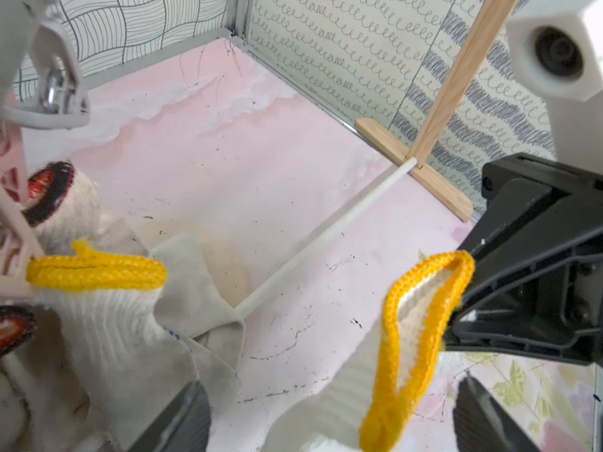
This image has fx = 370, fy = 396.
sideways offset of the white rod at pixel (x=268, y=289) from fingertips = 6.3 centimetres to the left
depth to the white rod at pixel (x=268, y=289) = 36.7 centimetres
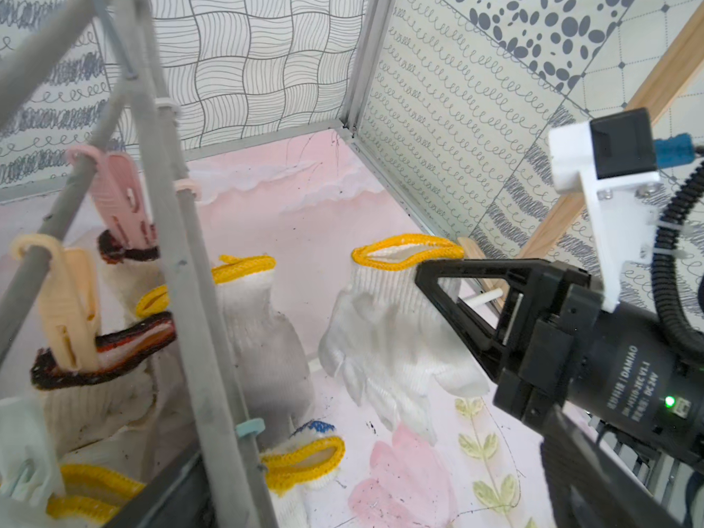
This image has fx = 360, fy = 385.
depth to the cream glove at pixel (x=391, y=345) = 26.4 centimetres
